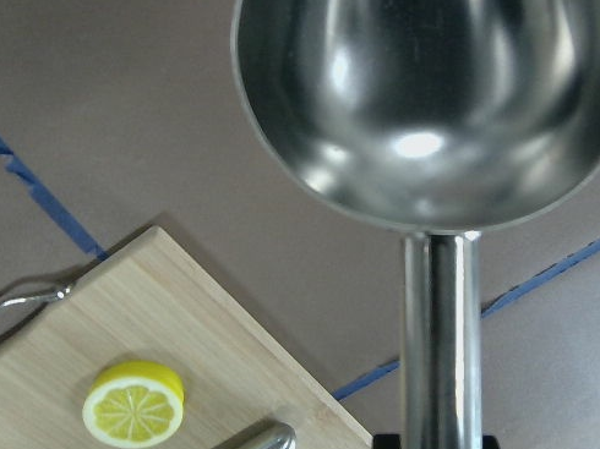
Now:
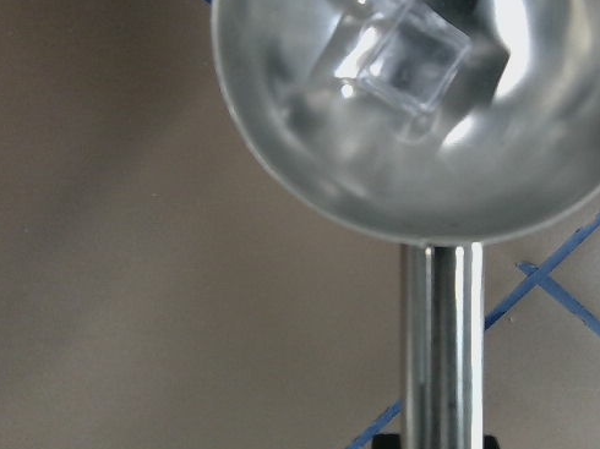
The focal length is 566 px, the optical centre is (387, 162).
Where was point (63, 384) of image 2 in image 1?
hidden
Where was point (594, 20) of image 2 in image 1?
out of view
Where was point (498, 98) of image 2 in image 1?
out of view
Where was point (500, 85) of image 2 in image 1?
out of view
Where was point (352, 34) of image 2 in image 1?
out of view
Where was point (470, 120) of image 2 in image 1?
out of view
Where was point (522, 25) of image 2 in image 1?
out of view
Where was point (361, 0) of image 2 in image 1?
out of view
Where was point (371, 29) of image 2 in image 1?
out of view
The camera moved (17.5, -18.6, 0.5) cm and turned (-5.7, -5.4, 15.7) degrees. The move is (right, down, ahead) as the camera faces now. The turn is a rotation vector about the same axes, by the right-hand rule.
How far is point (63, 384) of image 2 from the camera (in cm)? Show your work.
In image 1: hidden, so can't triangulate
Depth by eye: about 34.2 cm
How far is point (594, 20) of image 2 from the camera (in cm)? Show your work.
In image 1: out of view, so can't triangulate
Depth by eye: about 13.9 cm
